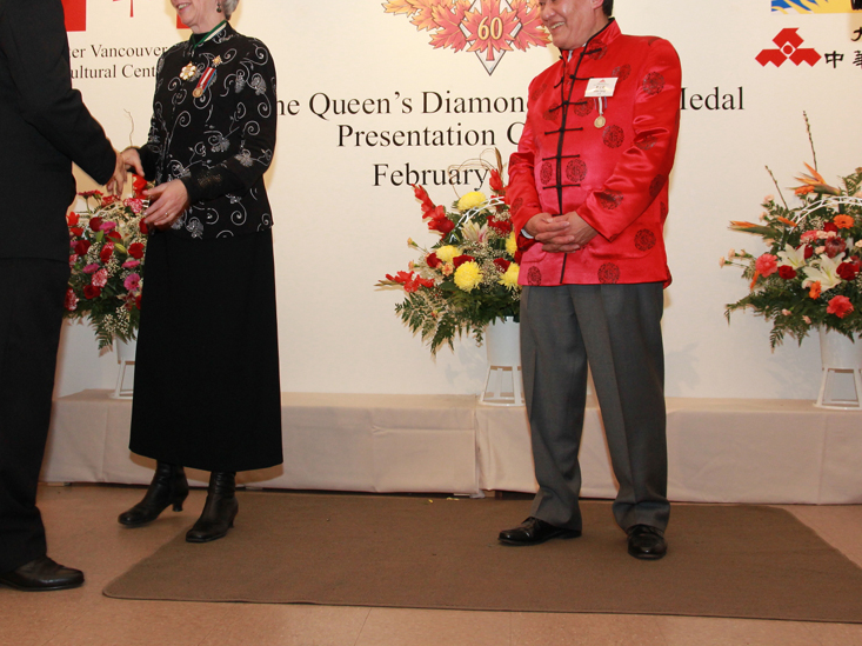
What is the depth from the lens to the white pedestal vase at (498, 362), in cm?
329.9
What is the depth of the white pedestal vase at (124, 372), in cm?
353.3
